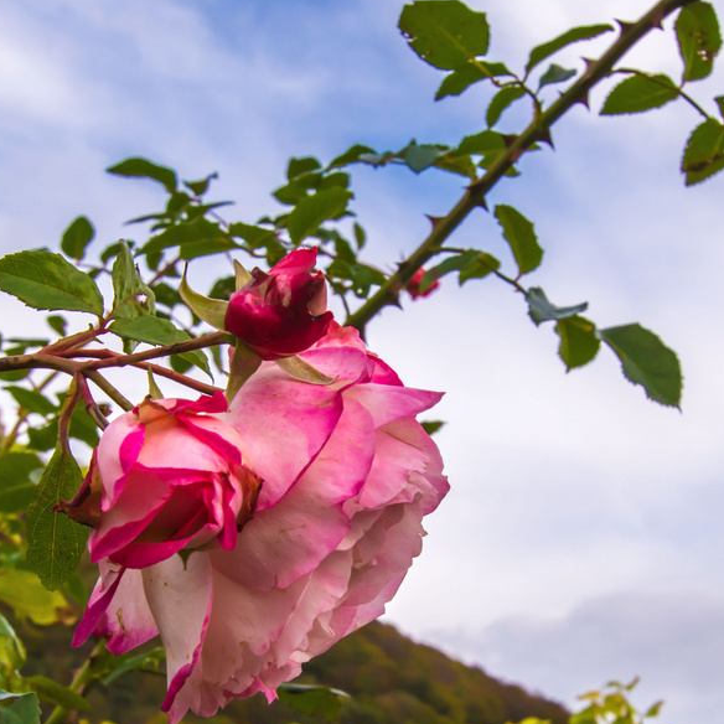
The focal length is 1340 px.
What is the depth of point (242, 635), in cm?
33.0
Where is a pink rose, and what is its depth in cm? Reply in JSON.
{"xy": [258, 520], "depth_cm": 32.3}
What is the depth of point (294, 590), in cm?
32.9
